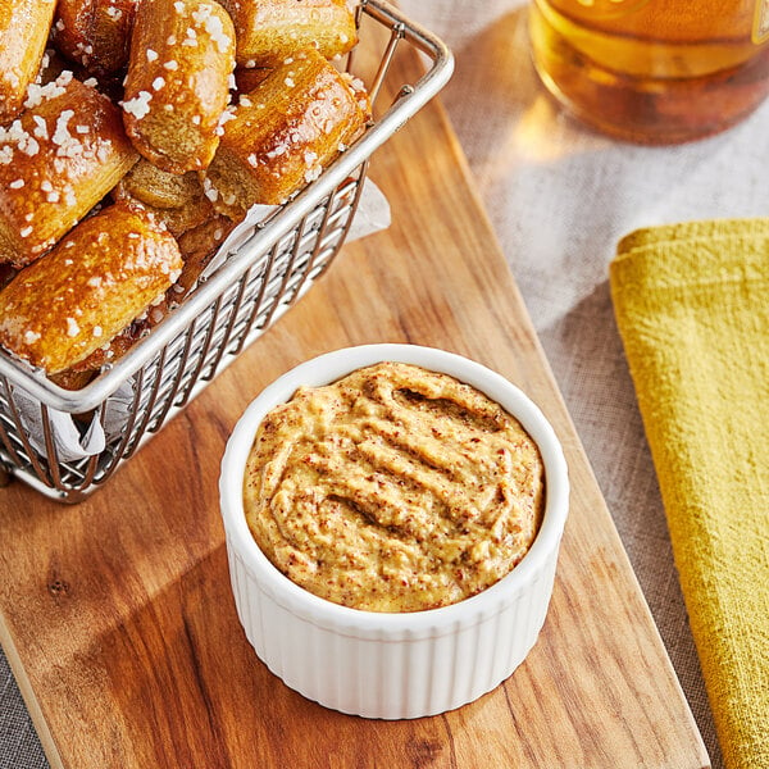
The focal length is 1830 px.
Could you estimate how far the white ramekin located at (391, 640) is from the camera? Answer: Around 36.1 cm.
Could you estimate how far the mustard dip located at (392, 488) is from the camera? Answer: Around 37.1 cm.
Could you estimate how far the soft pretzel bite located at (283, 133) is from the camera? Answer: Around 37.6 cm.
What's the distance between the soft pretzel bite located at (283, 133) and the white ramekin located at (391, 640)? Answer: I'd say 10.5 cm.
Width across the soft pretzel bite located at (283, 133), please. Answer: My estimate is 2.2 cm.
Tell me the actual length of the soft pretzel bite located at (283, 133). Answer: 3.8 cm or so.
